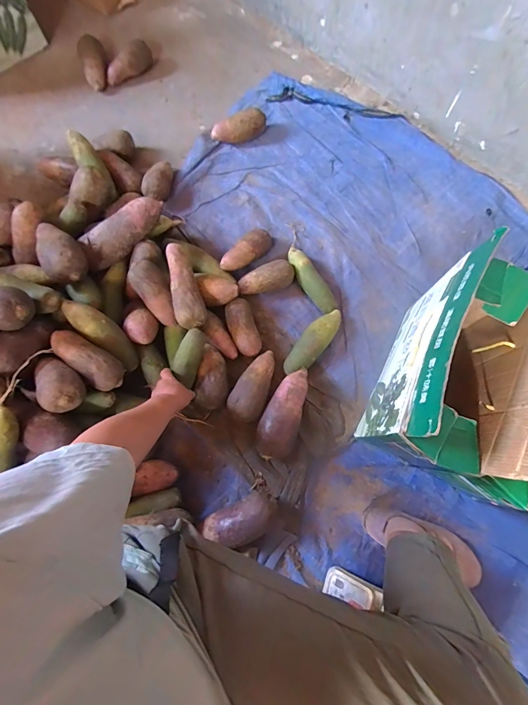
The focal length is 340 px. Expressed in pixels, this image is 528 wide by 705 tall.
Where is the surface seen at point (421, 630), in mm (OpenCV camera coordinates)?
(158, 278, 342)

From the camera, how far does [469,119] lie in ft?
2.858

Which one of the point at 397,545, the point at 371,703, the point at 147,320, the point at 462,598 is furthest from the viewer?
the point at 147,320

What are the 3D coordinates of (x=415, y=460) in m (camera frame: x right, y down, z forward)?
(0.334, 0.238, 0.754)

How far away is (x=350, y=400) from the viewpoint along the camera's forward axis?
2.622ft

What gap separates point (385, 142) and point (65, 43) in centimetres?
98.2

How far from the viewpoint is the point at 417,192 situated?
912 millimetres

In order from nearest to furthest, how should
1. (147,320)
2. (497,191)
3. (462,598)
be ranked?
1. (462,598)
2. (147,320)
3. (497,191)

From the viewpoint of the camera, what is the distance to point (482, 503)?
28.32 inches

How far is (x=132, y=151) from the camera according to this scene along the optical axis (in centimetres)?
92.0

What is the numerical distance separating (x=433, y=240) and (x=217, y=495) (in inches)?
31.83

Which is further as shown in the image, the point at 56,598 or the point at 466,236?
the point at 466,236

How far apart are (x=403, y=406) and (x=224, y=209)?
0.679 meters

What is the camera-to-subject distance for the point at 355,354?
32.08 inches

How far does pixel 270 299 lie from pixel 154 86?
74.5 centimetres

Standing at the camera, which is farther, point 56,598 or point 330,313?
point 330,313

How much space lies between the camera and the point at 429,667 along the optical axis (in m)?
0.306

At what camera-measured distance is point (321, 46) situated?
98.7cm

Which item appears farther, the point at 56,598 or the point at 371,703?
the point at 371,703

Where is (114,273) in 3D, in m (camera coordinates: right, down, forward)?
(-0.337, -0.178, 0.771)

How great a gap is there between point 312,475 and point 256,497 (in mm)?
138

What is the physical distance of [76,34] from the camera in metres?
1.017

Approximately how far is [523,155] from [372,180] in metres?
0.357
